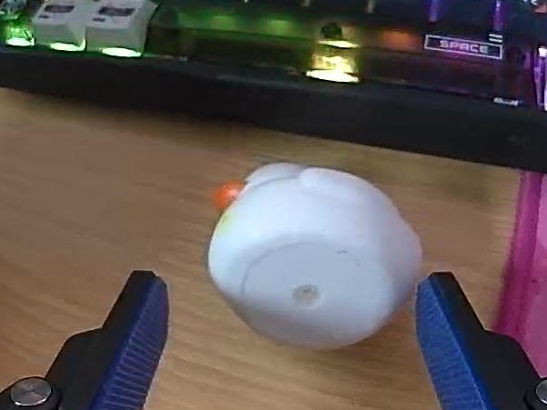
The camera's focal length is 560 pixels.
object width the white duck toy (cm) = 4.3
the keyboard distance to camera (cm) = 14.4
